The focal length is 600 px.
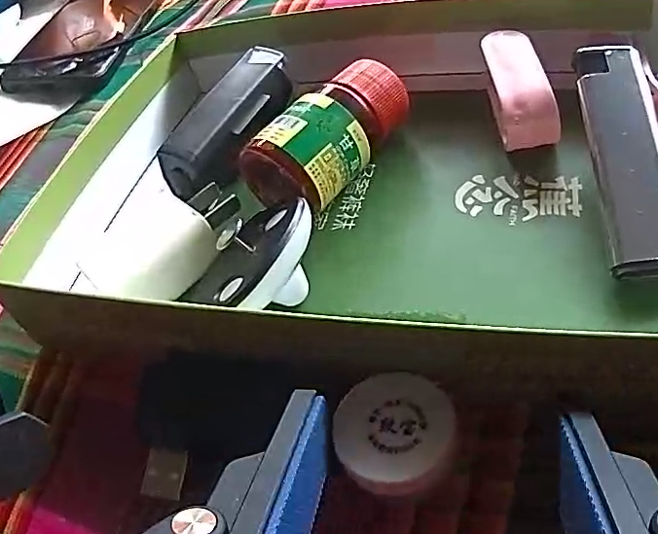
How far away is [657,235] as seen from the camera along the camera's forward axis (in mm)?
139

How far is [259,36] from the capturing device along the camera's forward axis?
24.2cm

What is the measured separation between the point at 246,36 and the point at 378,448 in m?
0.190

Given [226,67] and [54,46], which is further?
[54,46]

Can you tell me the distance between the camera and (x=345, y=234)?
0.613ft

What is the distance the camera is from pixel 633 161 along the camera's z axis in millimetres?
149

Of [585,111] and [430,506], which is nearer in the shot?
[430,506]

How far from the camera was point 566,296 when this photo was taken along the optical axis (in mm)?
150

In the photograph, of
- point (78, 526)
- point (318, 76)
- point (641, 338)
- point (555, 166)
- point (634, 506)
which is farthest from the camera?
point (318, 76)

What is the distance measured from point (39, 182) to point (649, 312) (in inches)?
10.73

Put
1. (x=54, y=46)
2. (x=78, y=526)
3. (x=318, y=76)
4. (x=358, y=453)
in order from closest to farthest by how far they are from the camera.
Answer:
(x=358, y=453) → (x=78, y=526) → (x=318, y=76) → (x=54, y=46)

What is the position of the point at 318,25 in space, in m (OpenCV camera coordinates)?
(-0.007, -0.098, 0.231)

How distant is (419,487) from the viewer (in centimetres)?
11.6

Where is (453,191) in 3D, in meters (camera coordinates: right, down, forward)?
(0.039, -0.024, 0.186)

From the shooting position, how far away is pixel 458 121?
209 mm

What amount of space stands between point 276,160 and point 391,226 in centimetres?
4.1

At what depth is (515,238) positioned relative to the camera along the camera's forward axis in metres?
0.167

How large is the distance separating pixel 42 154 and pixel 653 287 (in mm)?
294

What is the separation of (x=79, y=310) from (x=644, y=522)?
145 mm

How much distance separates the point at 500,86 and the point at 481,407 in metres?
0.104

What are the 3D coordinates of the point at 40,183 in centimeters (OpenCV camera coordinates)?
(-14.7, -4.0, 27.5)

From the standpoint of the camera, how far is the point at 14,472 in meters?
0.126

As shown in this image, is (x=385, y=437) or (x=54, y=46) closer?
(x=385, y=437)
